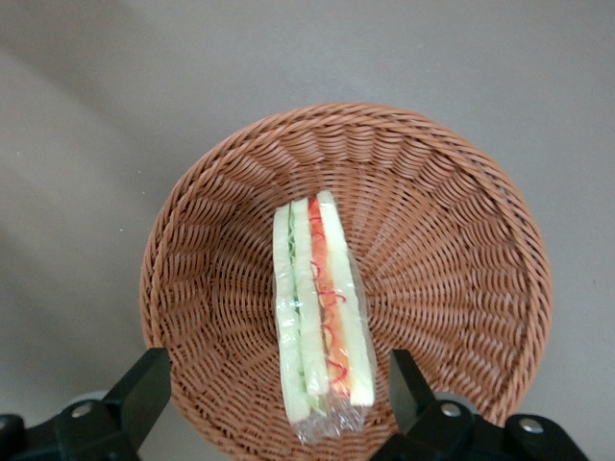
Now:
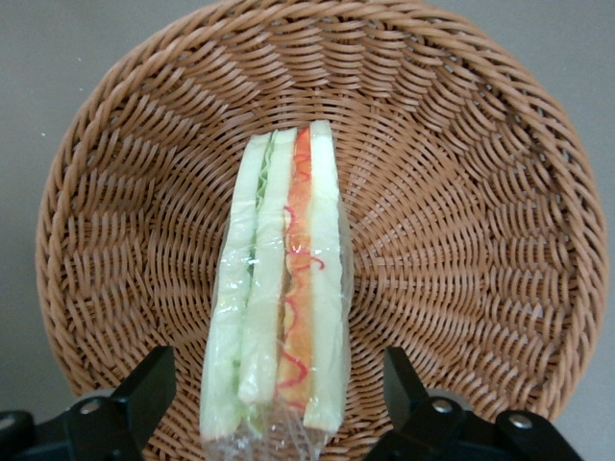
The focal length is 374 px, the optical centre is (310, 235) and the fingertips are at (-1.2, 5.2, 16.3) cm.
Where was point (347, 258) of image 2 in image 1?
[360, 291]
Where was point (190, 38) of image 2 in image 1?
[226, 157]
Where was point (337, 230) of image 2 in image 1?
[350, 273]
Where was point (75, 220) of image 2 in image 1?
[163, 292]
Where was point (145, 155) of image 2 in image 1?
[202, 235]
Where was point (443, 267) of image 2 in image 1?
[434, 277]
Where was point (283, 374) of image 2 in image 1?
[331, 374]
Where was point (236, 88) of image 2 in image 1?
[259, 176]
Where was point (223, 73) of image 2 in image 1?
[249, 170]
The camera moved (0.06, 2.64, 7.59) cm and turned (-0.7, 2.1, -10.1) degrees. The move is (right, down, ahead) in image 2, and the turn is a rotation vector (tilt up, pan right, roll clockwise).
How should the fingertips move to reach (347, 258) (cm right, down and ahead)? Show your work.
Same point in image 1: (360, 291)
Lens distortion: small
With the camera's turn undone = (360, 291) rotated by (0.7, -2.1, 10.1) degrees = (336, 293)
Parallax in y = 293 - 258 = 35 px
Pixels from centre = 293 - 235 = 58 px
Depth = (focal length * move down - pixels from centre * move ahead) / parallax = (374 * 2.64 - 58 * 7.59) / 35 = (987.36 - 440.22) / 35 = 547.14 / 35 = 15.6 cm
Right of the camera = (x - centre x) * depth / focal length = (347 - 310) * 15.6 / 374 = 1.5 cm
Down from the camera = (y - centre y) * depth / focal length = (258 - 235) * 15.6 / 374 = 1.0 cm
Offset = (right, down, depth) - fingertips = (1.5, 1.0, 15.6) - (-1.2, 5.2, 16.3) = (2.7, -4.2, -0.7) cm
Between the fingers? no
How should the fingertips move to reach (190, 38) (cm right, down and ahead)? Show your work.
Same point in image 1: (226, 157)
Lens distortion: small
With the camera's turn undone = (226, 157) rotated by (0.7, -2.1, 10.1) degrees = (227, 137)
Parallax in y = 137 - 38 = 99 px
Pixels from centre = 137 - 235 = -98 px
Depth = (focal length * move down - pixels from centre * move ahead) / parallax = (374 * 2.64 - (-98) * 7.59) / 99 = (987.36 - (-743.82)) / 99 = 1731.18 / 99 = 17.5 cm
Right of the camera = (x - centre x) * depth / focal length = (190 - 310) * 17.5 / 374 = -5.6 cm
Down from the camera = (y - centre y) * depth / focal length = (38 - 235) * 17.5 / 374 = -9.2 cm
Offset = (right, down, depth) - fingertips = (-5.6, -9.2, 17.5) - (-1.2, 5.2, 16.3) = (-4.4, -14.4, 1.2) cm
Between the fingers? no
